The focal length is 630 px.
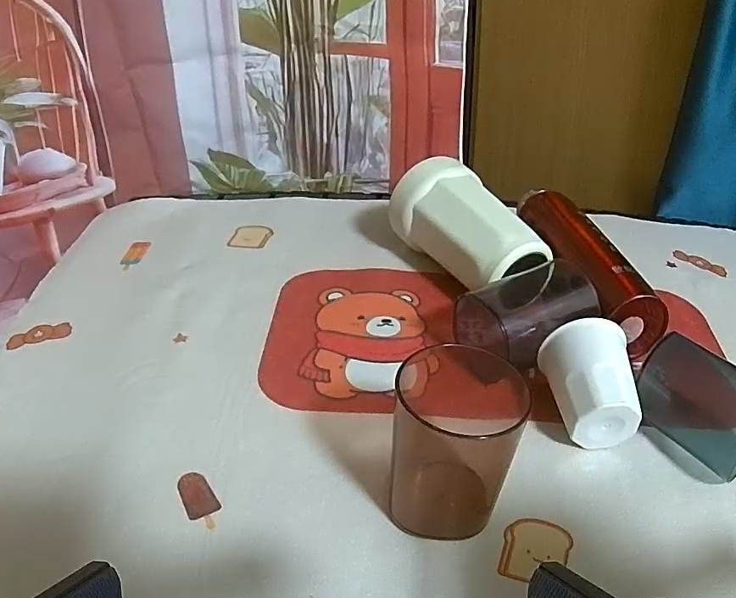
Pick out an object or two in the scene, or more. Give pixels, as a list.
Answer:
- brown see-through cup [456, 442]

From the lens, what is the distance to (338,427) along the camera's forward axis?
0.414 meters

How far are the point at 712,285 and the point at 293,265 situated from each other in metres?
0.414

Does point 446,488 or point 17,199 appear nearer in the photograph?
point 446,488

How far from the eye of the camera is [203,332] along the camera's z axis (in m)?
0.499

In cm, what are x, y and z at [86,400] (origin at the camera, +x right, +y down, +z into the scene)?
(-20.8, 7.0, 43.3)

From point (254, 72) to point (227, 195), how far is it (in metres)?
0.197

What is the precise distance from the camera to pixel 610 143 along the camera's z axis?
28.65 inches

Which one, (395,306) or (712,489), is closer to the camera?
(712,489)

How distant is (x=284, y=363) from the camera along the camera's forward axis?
1.532ft

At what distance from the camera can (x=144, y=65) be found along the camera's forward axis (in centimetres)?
76.9

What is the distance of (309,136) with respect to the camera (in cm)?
86.1

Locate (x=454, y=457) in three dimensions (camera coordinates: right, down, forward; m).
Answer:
(0.042, 0.075, 0.297)

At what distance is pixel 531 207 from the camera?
1.912 ft

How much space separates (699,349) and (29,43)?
32.65 inches

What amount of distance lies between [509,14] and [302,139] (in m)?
0.328

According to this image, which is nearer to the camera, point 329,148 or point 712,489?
point 712,489

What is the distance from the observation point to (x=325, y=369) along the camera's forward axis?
18.19 inches
